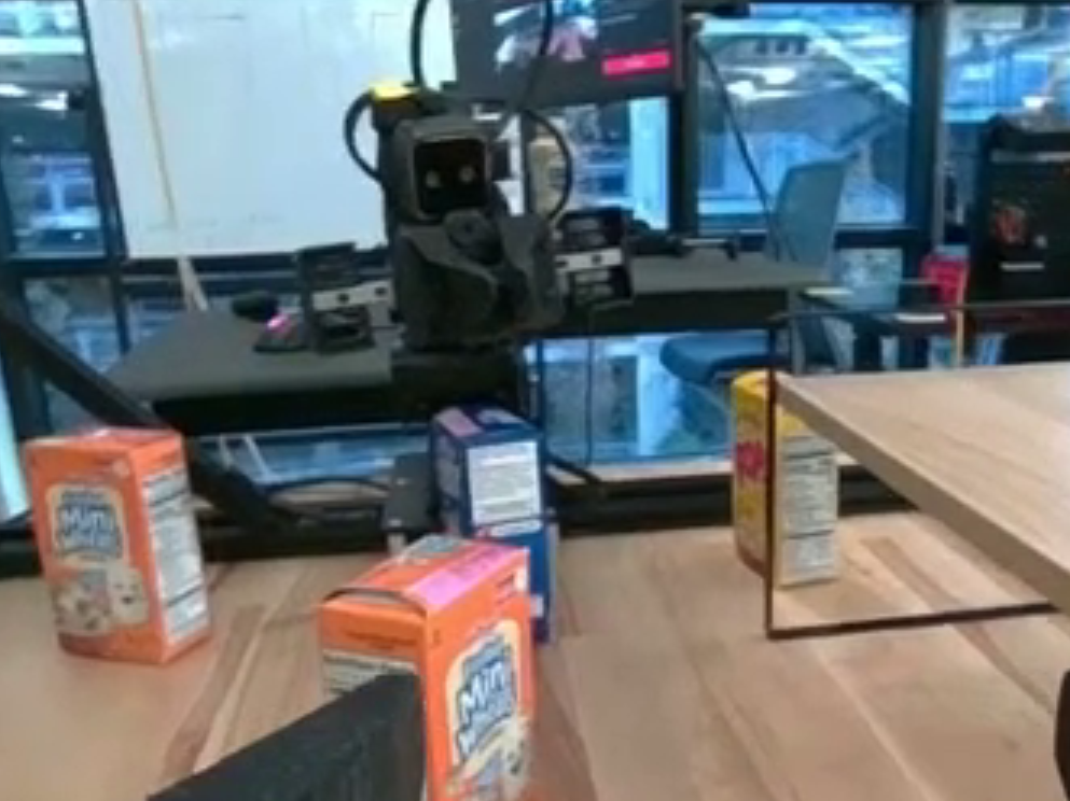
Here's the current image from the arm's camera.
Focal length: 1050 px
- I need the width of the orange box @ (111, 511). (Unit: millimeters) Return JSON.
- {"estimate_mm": 82}
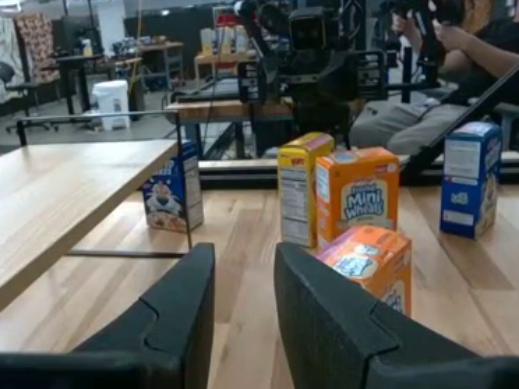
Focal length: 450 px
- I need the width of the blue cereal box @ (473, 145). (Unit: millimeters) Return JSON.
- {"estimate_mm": 63}
